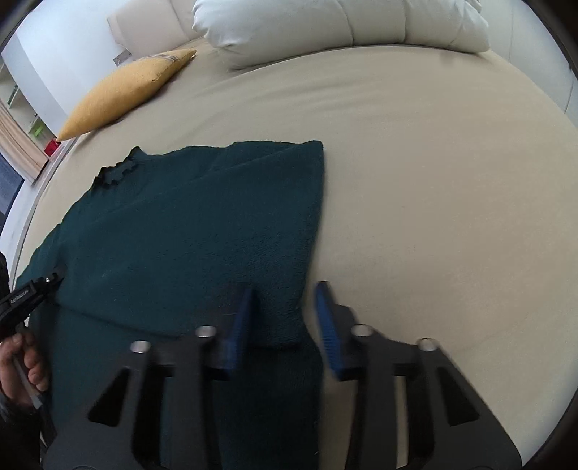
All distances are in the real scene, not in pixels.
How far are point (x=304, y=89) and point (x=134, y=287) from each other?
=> 8.1 inches
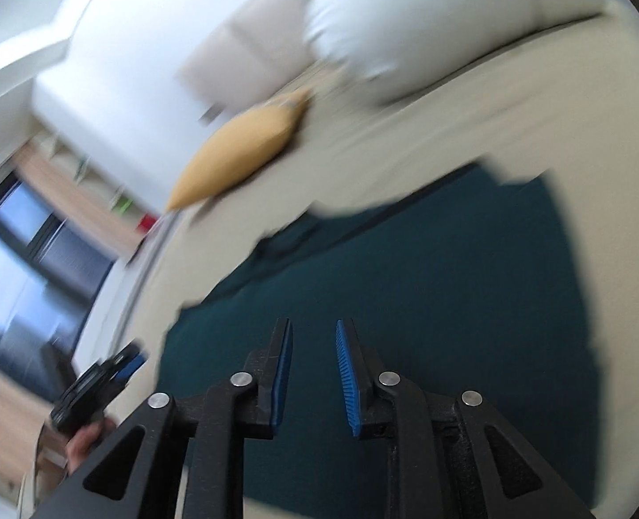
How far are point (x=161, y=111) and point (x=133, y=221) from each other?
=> 47.7 inches
